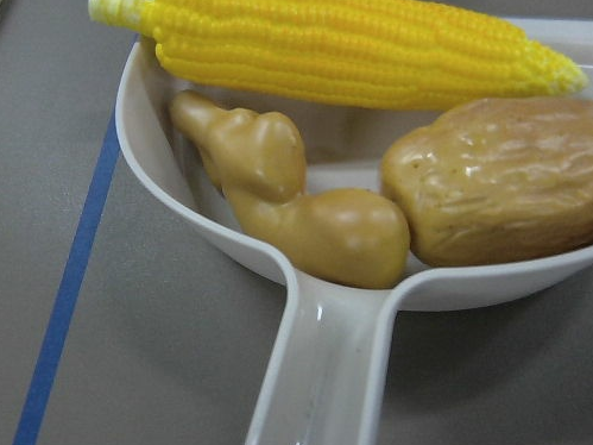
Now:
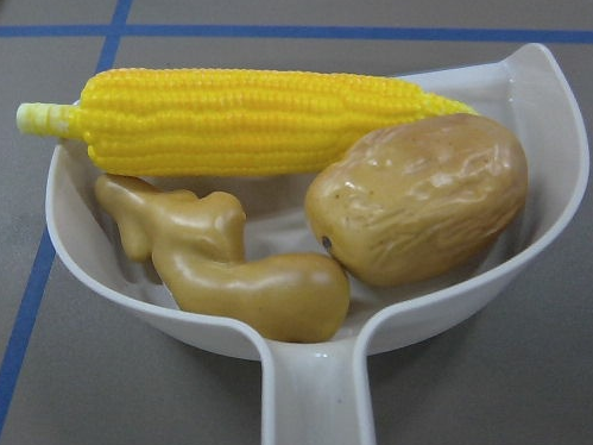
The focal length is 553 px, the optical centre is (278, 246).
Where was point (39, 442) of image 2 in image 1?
[94, 389]
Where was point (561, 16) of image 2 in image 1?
out of view
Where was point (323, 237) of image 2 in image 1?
moved
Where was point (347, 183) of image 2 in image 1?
moved
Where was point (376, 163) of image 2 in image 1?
moved
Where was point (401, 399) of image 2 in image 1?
[494, 350]
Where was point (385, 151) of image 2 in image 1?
moved
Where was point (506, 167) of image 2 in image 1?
moved
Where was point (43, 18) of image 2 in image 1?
out of view
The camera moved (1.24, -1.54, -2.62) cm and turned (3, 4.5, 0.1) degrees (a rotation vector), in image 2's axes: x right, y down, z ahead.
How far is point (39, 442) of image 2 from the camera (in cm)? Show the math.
In image 1: (94, 389)
Lens distortion: small
Corrected for the turn = (94, 389) rotated by (-3, -4.5, -0.1) degrees = (41, 426)
Disparity in y = 426 − 442 = -16 px
Pixels from centre = 426 − 246 = 180 px
Depth = (focal length × move down − pixels from centre × move ahead) / disparity = (553 × (-1.54) − 180 × (-2.62)) / (-16) = (-851.62 − (-471.6)) / (-16) = -380.02 / (-16) = 23.8 cm
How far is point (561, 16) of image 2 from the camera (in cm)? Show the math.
In image 1: out of view, so can't triangulate
Depth ≈ 32.3 cm
